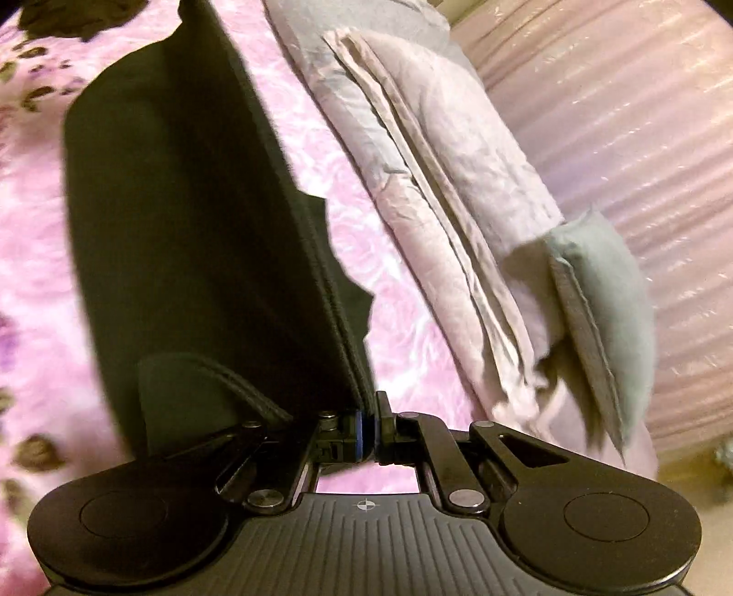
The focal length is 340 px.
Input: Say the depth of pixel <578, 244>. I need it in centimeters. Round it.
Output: Approx. 41 centimeters.
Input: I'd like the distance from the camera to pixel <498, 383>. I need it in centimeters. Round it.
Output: Approx. 49 centimeters.
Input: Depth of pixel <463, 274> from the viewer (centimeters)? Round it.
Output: Approx. 49 centimeters.
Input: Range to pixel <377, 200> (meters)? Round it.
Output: Approx. 0.52 meters.
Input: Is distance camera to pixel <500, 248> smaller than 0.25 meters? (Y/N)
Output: N.
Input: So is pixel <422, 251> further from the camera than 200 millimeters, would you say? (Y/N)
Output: Y.
